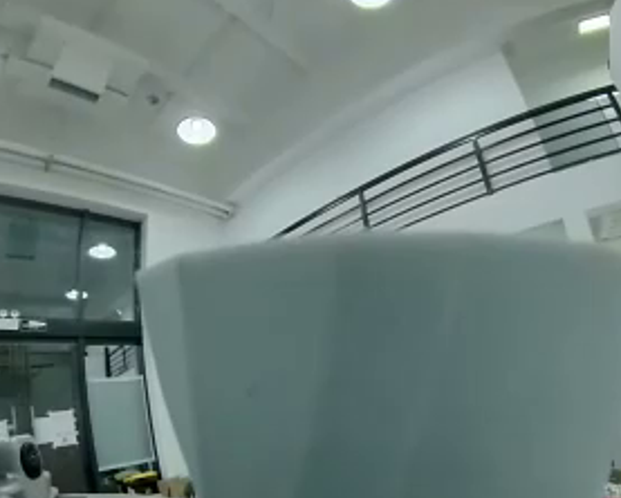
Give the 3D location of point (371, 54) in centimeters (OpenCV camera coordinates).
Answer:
(73.2, -283.9, 489.5)

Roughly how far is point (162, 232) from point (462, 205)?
4.925 m

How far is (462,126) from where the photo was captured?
3.873 meters

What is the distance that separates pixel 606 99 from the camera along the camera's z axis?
273.6 centimetres

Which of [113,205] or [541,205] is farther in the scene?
[113,205]

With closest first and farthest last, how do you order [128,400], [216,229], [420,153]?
1. [420,153]
2. [128,400]
3. [216,229]

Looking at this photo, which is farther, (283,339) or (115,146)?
(115,146)

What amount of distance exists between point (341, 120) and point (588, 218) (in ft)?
11.966

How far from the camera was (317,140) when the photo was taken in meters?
5.516

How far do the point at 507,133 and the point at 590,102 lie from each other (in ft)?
3.146

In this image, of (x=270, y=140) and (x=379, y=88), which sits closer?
(x=379, y=88)

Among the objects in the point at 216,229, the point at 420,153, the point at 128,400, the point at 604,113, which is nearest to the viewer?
the point at 604,113

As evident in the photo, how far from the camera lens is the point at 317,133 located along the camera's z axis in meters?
5.379

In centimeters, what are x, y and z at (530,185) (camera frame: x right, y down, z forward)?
(205.1, -74.4, 294.2)

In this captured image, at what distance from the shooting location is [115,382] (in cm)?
474.4

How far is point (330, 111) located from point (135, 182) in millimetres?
3291

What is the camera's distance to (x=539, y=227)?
2762 mm

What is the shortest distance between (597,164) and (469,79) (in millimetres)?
2094

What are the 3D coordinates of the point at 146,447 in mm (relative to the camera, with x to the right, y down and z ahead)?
(-2667, 2776, 4554)

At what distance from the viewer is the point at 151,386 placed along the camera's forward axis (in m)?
4.879

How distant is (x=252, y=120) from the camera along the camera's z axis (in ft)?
21.021

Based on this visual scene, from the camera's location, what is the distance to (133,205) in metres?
5.956

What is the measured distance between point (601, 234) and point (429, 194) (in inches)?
81.86
